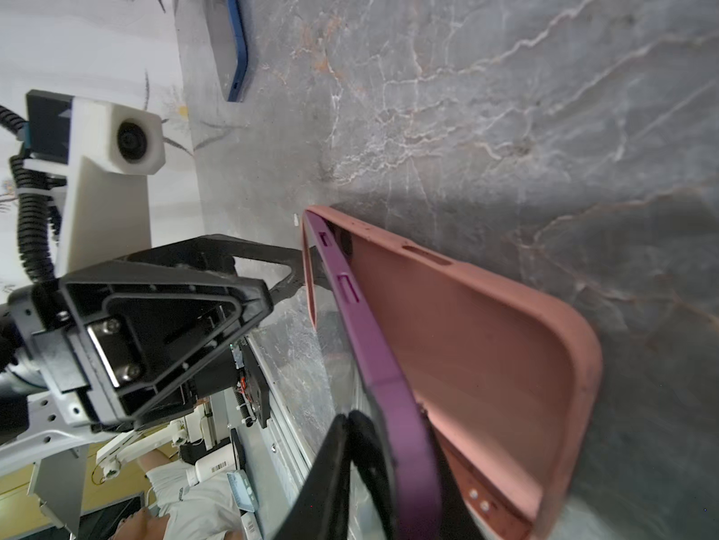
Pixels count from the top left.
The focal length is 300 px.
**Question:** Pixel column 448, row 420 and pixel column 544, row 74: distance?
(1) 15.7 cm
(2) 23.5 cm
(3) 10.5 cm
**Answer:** (3) 10.5 cm

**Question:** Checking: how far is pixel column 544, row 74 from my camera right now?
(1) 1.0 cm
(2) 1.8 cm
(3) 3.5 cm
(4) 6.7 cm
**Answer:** (4) 6.7 cm

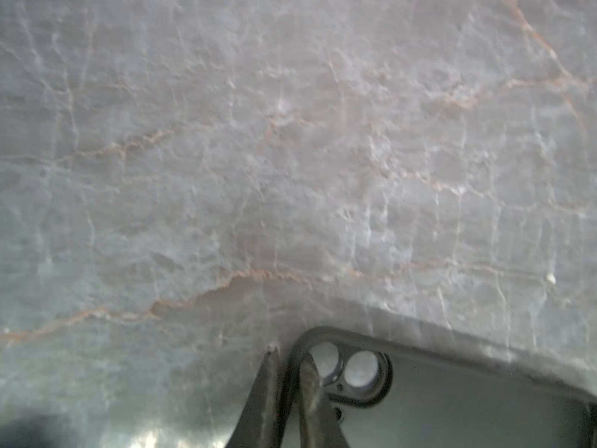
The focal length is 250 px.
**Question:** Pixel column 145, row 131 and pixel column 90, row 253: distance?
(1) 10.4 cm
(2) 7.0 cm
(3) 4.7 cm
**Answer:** (3) 4.7 cm

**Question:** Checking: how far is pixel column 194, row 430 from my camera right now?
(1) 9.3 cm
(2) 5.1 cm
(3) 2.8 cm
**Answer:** (1) 9.3 cm

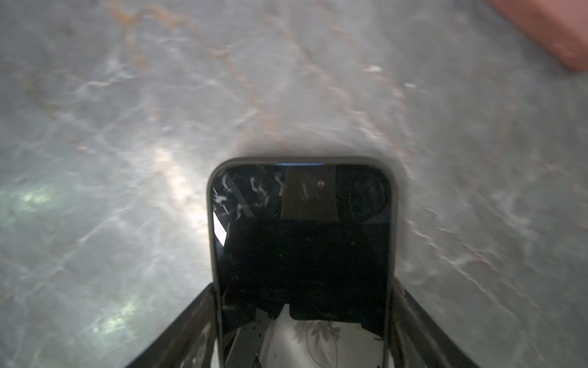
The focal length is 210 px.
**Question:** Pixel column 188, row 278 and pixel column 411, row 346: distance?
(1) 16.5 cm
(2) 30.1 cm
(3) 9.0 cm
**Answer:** (3) 9.0 cm

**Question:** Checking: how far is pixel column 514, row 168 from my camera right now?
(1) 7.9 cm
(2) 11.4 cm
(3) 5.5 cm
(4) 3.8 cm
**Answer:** (1) 7.9 cm

